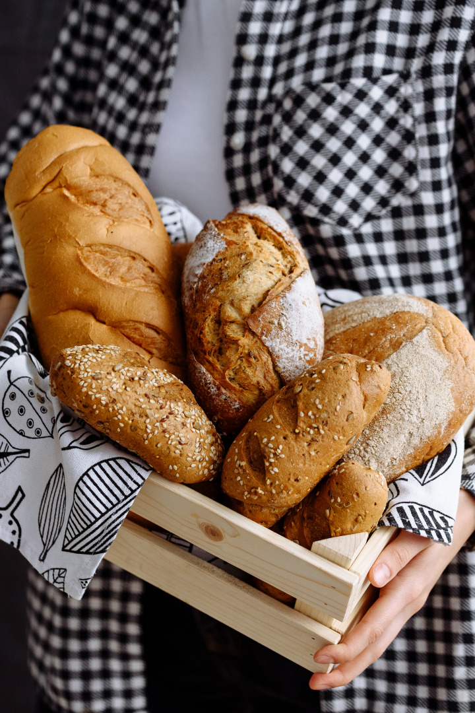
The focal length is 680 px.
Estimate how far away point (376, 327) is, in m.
0.51
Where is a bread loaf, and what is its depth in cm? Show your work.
Location: (92, 249)
Endpoints: (41, 132), (154, 365)
Span in pixels = √((154 - 41)² + (365 - 132)²) = 259 px
Physical span ≈ 20.0 cm
Depth = focal length · physical span / span in pixels = 680 · 20.0 / 259 = 52.5 cm
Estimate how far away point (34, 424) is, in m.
0.47
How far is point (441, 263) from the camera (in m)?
0.64
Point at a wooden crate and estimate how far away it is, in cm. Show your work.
Location: (254, 558)
Endpoints: (123, 524), (361, 614)
Span in pixels = √((361 - 123)² + (614 - 524)²) = 254 px
Physical span ≈ 17.0 cm
Depth = focal length · physical span / span in pixels = 680 · 17.0 / 254 = 45.5 cm
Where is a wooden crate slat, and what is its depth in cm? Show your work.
Location: (221, 595)
Endpoints: (116, 539), (330, 667)
Span in pixels = √((330 - 116)² + (667 - 539)²) = 249 px
Physical span ≈ 17.7 cm
Depth = focal length · physical span / span in pixels = 680 · 17.7 / 249 = 48.3 cm
